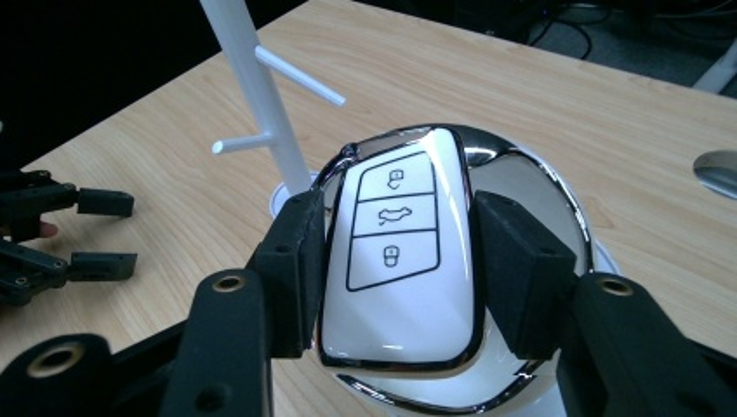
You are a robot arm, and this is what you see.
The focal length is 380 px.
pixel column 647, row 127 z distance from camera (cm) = 30.0
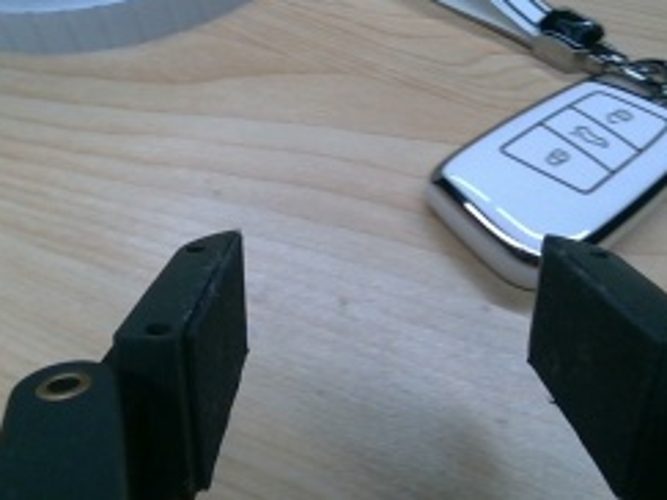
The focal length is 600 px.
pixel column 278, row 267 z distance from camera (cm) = 14.6
